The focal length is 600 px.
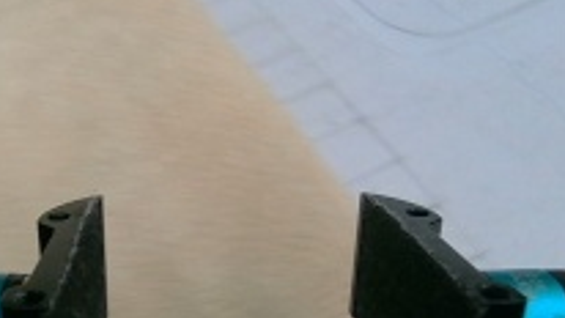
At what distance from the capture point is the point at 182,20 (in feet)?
0.765

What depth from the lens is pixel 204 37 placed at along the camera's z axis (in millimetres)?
229

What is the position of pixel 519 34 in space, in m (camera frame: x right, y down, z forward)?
(0.083, -0.044, 0.240)

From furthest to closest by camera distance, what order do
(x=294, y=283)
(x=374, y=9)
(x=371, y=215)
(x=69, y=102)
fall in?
1. (x=374, y=9)
2. (x=69, y=102)
3. (x=294, y=283)
4. (x=371, y=215)

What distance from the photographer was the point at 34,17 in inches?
9.01

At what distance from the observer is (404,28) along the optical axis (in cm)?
23.8

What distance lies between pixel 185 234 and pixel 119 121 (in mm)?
51

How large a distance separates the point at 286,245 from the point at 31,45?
0.126 m

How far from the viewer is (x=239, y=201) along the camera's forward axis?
7.32 inches

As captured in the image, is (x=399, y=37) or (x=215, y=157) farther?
(x=399, y=37)

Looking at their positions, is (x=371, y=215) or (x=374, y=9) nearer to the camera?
(x=371, y=215)

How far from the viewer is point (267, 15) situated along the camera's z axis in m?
0.238

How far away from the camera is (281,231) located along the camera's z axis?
181 millimetres

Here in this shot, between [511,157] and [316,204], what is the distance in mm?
65

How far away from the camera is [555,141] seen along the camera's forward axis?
21.1cm

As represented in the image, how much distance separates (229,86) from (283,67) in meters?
0.022

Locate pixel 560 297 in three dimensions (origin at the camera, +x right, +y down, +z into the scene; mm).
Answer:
(35, 18, 83)

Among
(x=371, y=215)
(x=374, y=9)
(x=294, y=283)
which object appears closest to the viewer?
(x=371, y=215)

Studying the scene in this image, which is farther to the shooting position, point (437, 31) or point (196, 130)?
point (437, 31)

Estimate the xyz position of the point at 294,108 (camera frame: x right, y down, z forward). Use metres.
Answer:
(0.003, -0.017, 0.211)

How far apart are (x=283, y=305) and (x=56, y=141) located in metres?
0.094

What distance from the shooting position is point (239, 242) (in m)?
0.177
